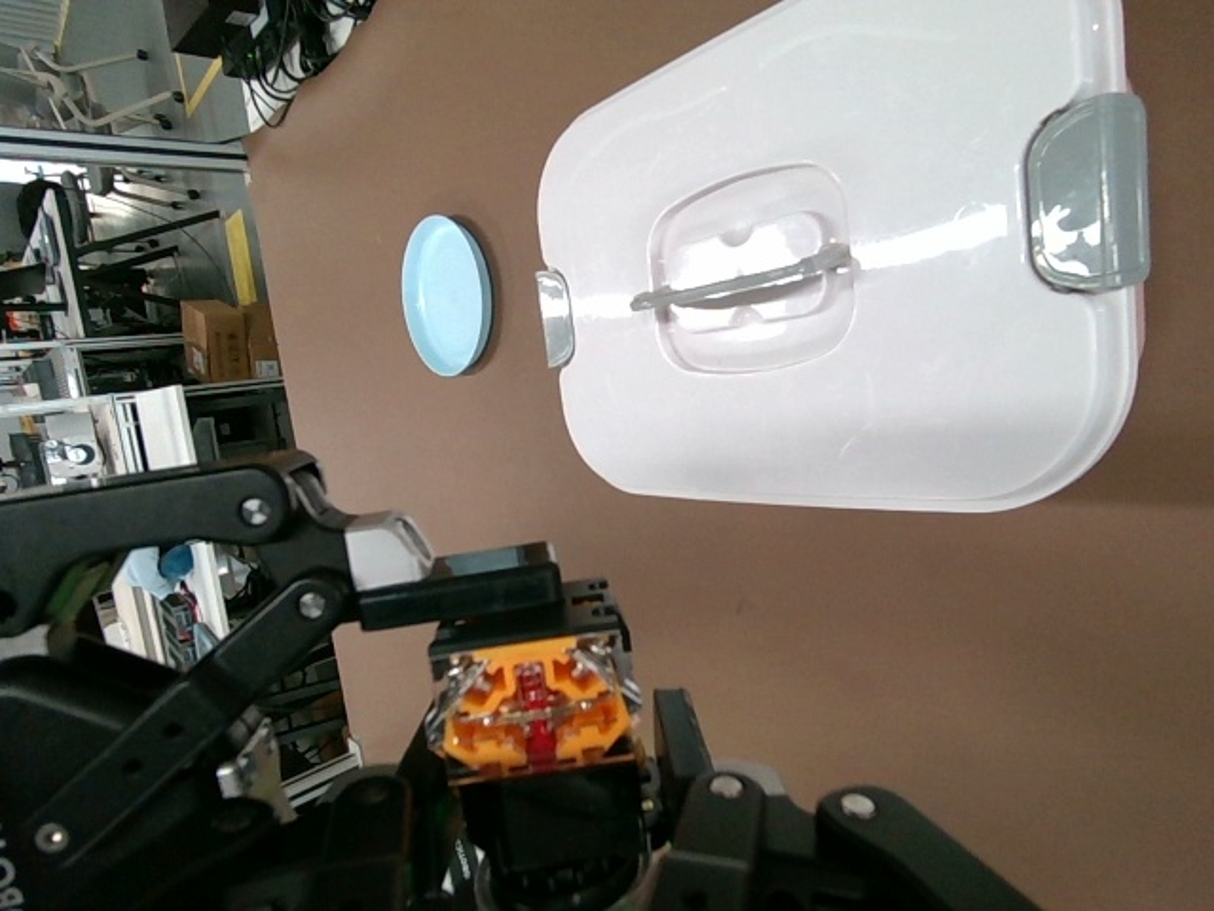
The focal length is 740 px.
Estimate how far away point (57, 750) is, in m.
0.149
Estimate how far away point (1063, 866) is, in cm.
45.9
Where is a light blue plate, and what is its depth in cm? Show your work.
Pixel: (444, 276)
Edge pixels: (446, 217), (446, 374)
Apparent size = 374 - 217 = 157 px
Real size ≈ 18.4 cm
Depth = focal length · real size / apparent size = 740 · 18.4 / 157 = 86.7 cm
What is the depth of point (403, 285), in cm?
91.8
